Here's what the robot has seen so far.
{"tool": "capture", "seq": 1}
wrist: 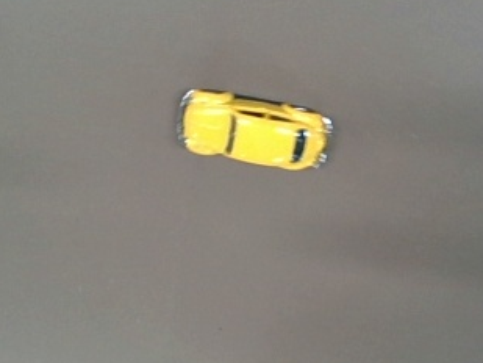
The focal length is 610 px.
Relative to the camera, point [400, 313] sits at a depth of 0.51 m.
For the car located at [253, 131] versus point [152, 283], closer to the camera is the car located at [253, 131].
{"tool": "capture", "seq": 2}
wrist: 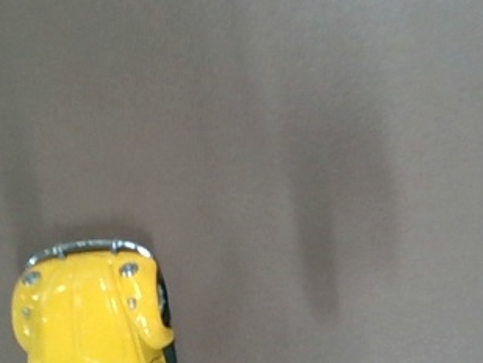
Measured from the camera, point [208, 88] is 0.19 m away.
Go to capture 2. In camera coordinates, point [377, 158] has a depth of 0.18 m.
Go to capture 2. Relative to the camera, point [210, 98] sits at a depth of 0.19 m.
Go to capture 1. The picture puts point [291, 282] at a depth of 0.51 m.
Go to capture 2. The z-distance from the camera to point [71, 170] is 0.19 m.
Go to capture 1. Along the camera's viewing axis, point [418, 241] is 0.49 m out.
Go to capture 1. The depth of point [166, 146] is 0.47 m.
